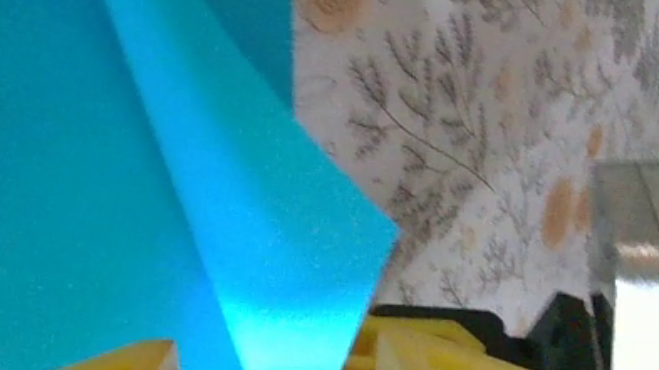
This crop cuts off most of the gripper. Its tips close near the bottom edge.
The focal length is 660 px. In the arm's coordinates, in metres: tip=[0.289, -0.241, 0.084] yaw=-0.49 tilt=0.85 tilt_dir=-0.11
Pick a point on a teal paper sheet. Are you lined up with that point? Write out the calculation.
Teal paper sheet: pixel (129, 185)
Going straight down, the gripper lands at: (51, 254)
Offset right in the picture: about 0.018 m
Offset up in the picture: about 0.012 m
Picture right, in the arm's axes = (cos(yaw), sin(yaw)) = (cos(-0.49), sin(-0.49)) = (0.882, -0.471)
Picture up, in the arm's axes = (-sin(yaw), cos(yaw)) = (0.471, 0.882)
Move = offset right * picture right + offset up * picture up = 0.018 * (0.882, -0.471) + 0.012 * (0.471, 0.882) = (0.022, 0.002) m
Target = tip + move = (0.289, -0.241) + (0.022, 0.002) = (0.311, -0.239) m
Distance to move = sqrt(0.022^2 + 0.002^2) = 0.022 m
Lined up (within 0.02 m)? 0.022 >= 0.02, so no
